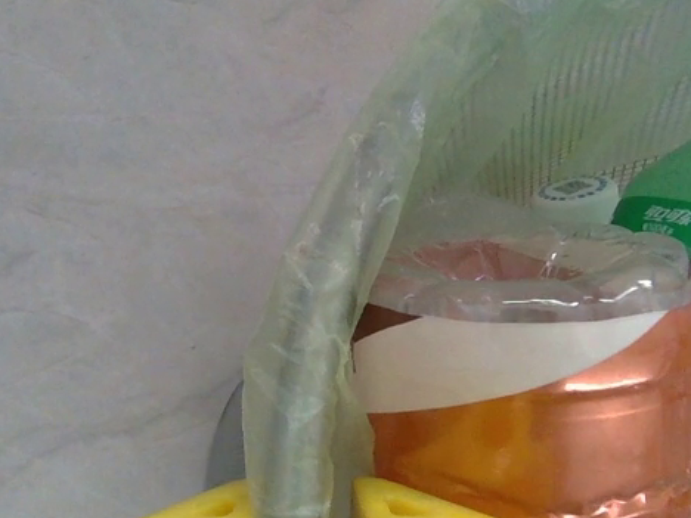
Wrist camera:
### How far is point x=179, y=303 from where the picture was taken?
It's about 357 mm away.

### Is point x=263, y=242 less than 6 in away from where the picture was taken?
Nope

